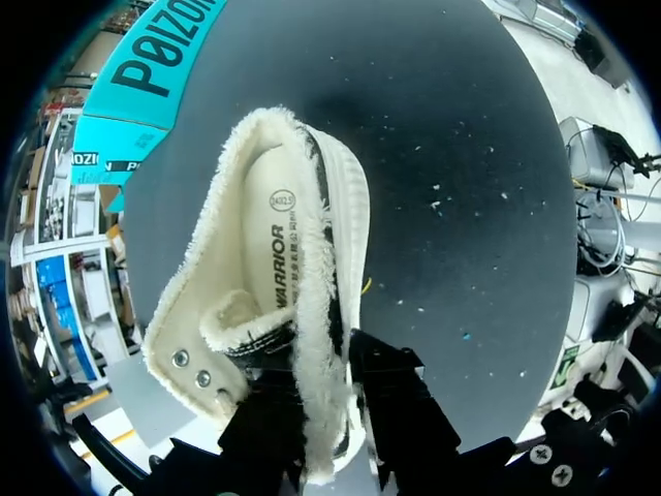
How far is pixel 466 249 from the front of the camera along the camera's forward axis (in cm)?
10.8

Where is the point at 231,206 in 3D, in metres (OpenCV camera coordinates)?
(-0.050, -0.023, 0.095)

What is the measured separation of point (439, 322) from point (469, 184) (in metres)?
0.083

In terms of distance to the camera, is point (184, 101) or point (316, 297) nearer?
point (316, 297)

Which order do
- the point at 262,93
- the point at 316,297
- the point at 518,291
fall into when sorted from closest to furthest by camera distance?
the point at 316,297 → the point at 518,291 → the point at 262,93

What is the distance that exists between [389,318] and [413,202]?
7.1 cm

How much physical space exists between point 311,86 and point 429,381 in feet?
0.751

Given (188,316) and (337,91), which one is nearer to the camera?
(188,316)

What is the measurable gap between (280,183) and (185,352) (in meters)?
0.090

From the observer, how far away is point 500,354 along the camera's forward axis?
10.2 centimetres

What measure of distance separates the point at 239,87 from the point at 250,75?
1.6 cm

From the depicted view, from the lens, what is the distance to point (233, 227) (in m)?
0.099

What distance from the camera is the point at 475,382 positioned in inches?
4.31

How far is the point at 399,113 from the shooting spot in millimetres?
111

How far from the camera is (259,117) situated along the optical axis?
8.5 centimetres

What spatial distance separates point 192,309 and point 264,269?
4.1 cm

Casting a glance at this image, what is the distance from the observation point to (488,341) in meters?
0.106

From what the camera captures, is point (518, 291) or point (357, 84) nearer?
point (518, 291)

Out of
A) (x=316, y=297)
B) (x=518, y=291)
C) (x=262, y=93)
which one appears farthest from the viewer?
(x=262, y=93)

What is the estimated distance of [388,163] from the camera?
0.118 metres

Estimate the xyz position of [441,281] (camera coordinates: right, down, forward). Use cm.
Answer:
(6.1, 1.6, 11.5)

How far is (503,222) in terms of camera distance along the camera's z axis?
0.097 metres

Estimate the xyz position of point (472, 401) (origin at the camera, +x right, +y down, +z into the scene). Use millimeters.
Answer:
(101, 110, 110)
